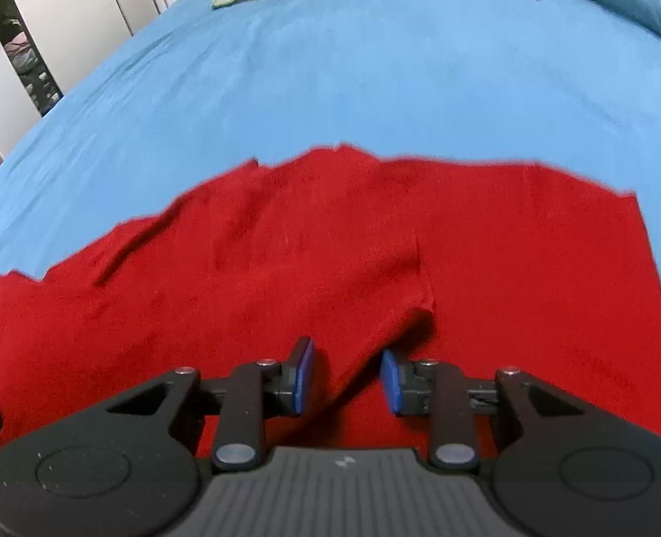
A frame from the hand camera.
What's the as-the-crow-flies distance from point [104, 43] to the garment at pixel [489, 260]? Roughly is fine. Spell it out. one hundred forty-four centimetres
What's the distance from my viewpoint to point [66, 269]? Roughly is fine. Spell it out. twenty-five centimetres
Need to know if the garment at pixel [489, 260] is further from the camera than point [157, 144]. no
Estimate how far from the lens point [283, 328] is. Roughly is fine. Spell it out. seventeen centimetres
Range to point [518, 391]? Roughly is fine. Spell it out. eight centimetres
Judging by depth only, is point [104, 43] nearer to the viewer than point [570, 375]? no
